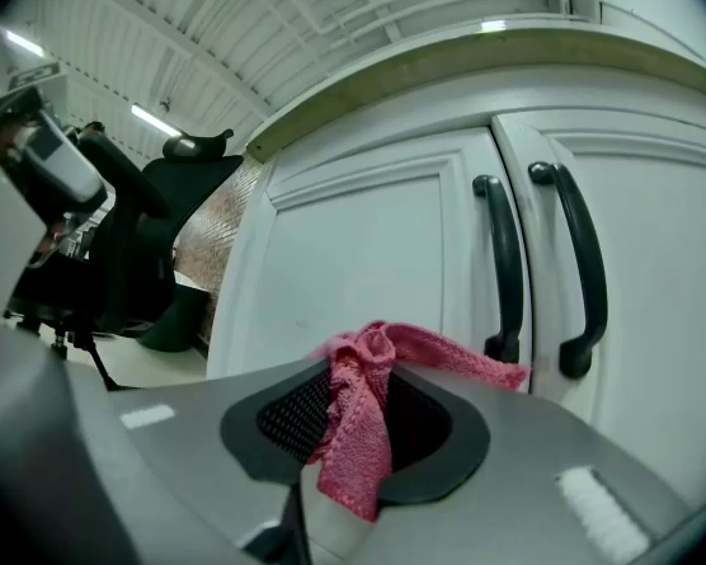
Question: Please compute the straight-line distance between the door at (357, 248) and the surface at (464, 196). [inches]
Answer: 3.3 in

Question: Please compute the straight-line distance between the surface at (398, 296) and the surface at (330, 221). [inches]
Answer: 3.7 in

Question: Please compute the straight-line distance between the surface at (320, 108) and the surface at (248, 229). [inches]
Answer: 7.8 in

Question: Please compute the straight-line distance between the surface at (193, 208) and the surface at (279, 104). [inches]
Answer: 97.3 in

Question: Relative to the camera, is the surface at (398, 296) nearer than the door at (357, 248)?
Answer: Yes

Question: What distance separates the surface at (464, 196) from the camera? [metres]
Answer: 0.105 m

